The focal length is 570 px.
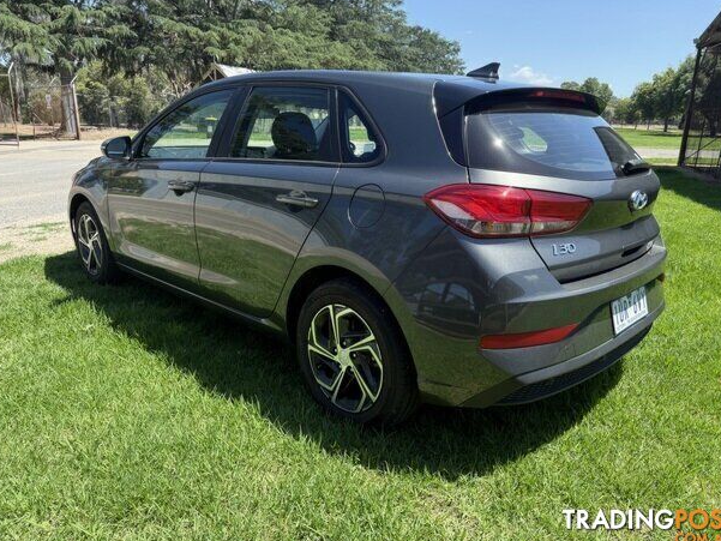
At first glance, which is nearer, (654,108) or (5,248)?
(5,248)

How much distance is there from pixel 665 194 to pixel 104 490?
34.6 feet

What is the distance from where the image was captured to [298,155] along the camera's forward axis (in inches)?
117

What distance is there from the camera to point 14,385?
10.4ft

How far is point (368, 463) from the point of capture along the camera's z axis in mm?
2522

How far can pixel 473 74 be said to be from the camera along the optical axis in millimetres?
3086

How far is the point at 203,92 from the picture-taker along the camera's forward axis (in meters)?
3.75

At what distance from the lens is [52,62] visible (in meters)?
27.7

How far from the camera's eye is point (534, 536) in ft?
6.90

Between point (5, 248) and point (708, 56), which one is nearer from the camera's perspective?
point (5, 248)

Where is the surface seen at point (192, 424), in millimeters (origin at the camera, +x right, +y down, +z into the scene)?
(-825, 755, 2792)

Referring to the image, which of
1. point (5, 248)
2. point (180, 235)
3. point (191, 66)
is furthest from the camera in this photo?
point (191, 66)

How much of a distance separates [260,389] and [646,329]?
2055 millimetres

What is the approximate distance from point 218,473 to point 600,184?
2076 mm

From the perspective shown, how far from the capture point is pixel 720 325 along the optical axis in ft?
12.9

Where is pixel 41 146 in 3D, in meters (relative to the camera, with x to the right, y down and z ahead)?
(-13.07, -5.07, 23.33)

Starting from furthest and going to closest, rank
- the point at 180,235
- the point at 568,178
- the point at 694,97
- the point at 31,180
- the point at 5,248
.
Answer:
the point at 694,97 → the point at 31,180 → the point at 5,248 → the point at 180,235 → the point at 568,178

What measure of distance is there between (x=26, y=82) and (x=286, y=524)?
37.5 metres

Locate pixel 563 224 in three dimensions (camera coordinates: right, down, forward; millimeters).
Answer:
(830, -187, 2299)

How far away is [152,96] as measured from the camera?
139 ft

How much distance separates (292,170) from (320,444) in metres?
1.36

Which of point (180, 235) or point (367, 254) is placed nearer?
point (367, 254)

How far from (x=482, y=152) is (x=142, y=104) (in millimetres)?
40127
